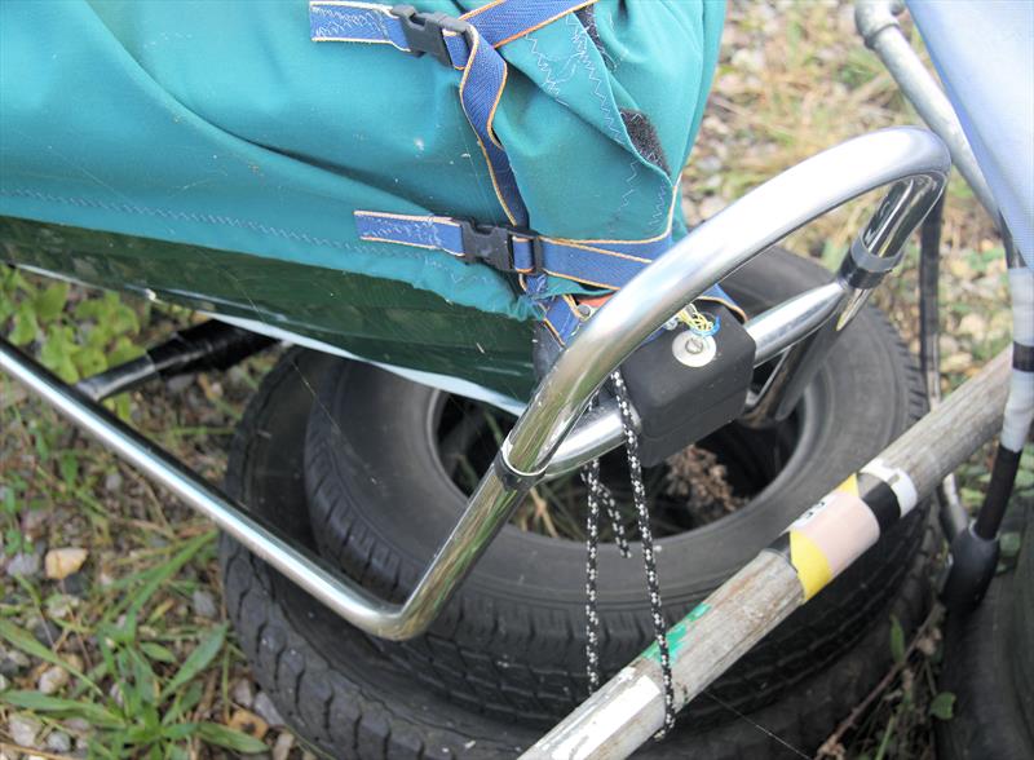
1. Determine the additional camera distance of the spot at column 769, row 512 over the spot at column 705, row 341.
0.36 m.
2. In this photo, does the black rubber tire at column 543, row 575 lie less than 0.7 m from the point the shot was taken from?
No.
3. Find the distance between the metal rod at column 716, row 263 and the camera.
1.19 m.
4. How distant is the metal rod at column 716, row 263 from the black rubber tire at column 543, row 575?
0.58 m.
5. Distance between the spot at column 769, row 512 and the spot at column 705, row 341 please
0.41 m.
